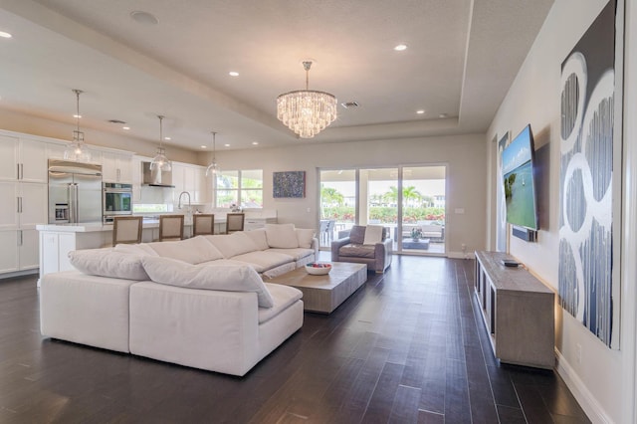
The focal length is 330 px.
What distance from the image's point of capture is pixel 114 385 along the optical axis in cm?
229

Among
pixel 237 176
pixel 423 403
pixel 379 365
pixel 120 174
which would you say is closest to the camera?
pixel 423 403

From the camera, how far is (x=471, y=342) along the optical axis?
9.84ft

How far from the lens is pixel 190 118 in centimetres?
634

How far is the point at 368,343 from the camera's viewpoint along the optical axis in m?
2.99

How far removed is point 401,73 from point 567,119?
2.70 meters

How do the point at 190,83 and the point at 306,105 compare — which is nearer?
the point at 306,105

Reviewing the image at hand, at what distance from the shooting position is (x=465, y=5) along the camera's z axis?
2.98 metres

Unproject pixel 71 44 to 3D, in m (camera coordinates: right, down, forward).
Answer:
(-2.51, -1.70, 3.37)

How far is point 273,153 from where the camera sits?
9.41m

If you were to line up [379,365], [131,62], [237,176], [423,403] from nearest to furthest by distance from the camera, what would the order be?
[423,403] → [379,365] → [131,62] → [237,176]

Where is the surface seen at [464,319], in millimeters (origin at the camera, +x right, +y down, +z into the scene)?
(1567, 1160, 3568)

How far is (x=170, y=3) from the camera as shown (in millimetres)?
2990

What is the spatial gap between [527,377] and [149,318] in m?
2.88

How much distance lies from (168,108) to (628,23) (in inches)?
229

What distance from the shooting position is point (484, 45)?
11.0 ft

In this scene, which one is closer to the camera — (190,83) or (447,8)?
(447,8)

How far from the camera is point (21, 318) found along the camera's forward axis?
143 inches

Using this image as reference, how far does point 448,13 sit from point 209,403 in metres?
3.75

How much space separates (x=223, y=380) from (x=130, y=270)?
1.21 meters

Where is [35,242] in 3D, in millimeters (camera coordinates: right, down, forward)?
(-5095, 546, 5977)

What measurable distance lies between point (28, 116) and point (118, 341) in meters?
5.85
